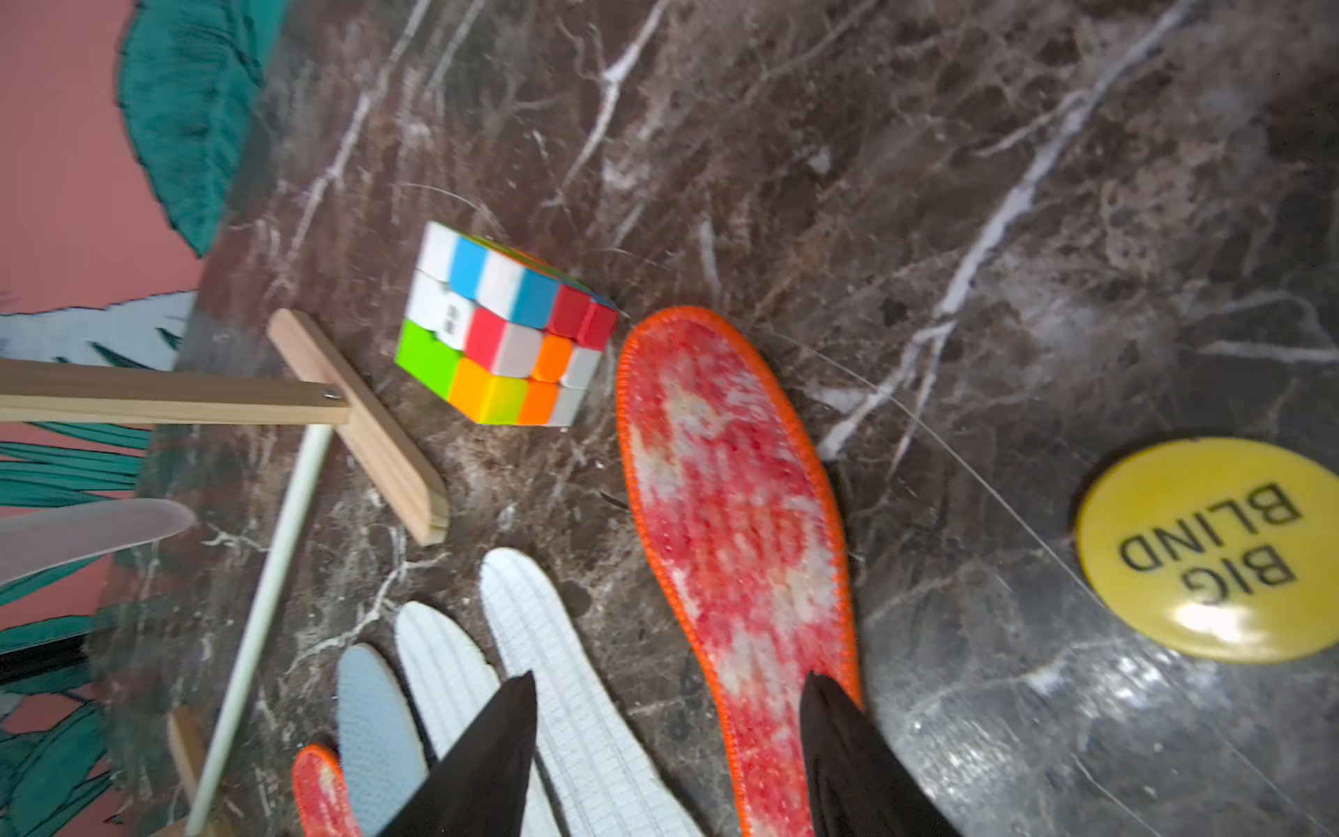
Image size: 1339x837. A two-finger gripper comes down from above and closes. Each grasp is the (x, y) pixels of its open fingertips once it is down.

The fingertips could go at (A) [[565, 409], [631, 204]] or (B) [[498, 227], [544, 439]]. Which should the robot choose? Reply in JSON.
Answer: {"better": "B", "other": "slips"}

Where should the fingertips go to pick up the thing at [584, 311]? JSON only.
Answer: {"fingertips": [[486, 241], [550, 430]]}

